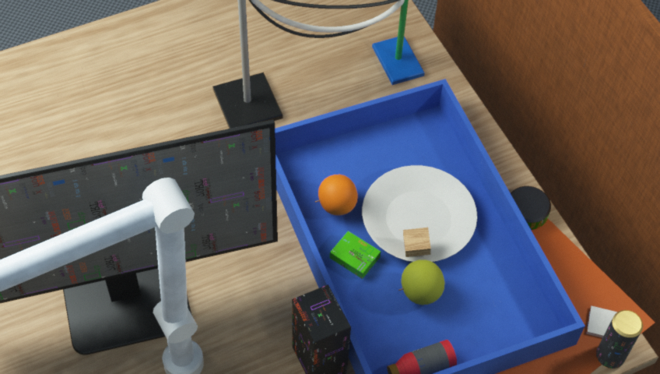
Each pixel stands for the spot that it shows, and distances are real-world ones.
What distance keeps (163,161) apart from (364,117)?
0.640 metres

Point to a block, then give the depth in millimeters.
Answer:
[416,241], 2099 millimeters

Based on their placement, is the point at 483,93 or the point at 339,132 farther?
the point at 483,93

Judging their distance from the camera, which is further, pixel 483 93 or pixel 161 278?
pixel 483 93

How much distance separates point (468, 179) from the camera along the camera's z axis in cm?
225.2

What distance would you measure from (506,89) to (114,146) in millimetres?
1024

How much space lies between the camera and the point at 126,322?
2.049 metres

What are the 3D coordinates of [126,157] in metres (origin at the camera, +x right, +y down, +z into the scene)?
(-0.310, -0.046, 1.712)

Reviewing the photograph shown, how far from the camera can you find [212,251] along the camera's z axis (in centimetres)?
200.3

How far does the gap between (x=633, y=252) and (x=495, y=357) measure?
672 mm

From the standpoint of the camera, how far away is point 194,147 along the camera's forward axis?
1739mm

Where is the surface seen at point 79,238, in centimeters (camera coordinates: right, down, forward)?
(-35.2, 7.3, 158.4)

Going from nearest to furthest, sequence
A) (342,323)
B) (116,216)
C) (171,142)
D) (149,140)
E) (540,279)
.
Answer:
(116,216), (171,142), (342,323), (540,279), (149,140)

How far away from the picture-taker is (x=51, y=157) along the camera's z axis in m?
2.262

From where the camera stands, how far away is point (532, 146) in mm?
2764

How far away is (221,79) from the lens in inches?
93.86

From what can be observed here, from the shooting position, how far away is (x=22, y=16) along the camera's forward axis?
329.6cm

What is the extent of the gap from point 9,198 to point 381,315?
721 millimetres
